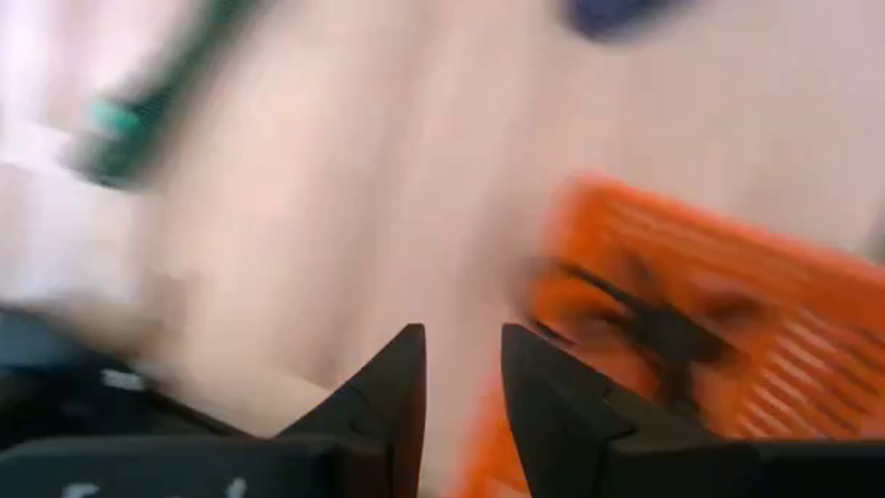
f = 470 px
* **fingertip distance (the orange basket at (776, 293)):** 13.1 cm
